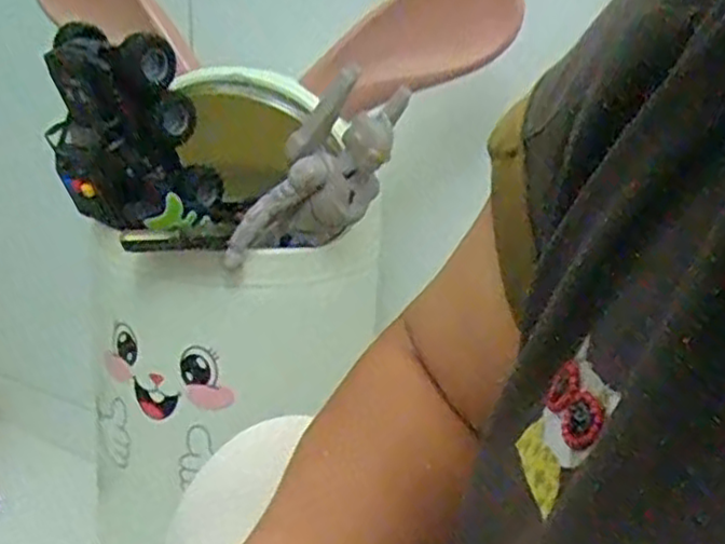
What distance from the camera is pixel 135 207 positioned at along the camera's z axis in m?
0.577

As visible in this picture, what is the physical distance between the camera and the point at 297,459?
334 mm

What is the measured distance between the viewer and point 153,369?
571mm

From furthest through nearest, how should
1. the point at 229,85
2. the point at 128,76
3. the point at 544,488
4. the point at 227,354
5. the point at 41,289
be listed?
the point at 41,289, the point at 229,85, the point at 227,354, the point at 128,76, the point at 544,488

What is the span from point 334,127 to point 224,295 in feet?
0.462

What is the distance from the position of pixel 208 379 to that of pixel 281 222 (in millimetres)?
131

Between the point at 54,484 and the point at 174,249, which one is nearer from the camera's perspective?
the point at 174,249

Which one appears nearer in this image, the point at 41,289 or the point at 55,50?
the point at 55,50

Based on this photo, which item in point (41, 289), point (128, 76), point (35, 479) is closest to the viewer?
point (128, 76)

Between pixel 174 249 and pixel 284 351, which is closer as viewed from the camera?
pixel 174 249

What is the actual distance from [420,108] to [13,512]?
782 millimetres

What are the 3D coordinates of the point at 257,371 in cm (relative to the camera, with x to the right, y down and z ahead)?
(-8.0, 7.6, 58.1)

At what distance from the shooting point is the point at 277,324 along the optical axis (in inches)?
22.45

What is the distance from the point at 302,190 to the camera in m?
0.527

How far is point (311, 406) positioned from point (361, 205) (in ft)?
0.606

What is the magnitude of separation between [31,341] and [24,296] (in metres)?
0.114

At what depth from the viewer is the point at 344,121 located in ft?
1.711

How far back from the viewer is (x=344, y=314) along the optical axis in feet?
2.044

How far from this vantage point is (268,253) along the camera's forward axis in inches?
21.32

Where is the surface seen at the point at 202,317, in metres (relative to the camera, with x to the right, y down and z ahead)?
(-0.114, 0.033, 0.542)

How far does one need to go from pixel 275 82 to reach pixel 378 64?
0.178 metres

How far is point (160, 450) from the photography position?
0.594m

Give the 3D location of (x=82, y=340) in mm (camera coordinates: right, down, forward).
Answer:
(-355, 87, 966)
